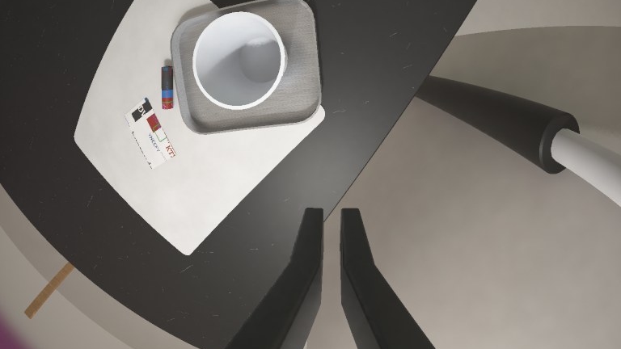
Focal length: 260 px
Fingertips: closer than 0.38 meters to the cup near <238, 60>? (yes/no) yes
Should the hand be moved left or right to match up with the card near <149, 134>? left
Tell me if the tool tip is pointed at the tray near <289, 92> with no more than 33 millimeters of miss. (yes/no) no
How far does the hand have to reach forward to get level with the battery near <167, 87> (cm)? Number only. 18.5
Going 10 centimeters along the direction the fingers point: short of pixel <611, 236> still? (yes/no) no
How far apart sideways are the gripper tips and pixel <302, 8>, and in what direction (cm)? left: 3.1
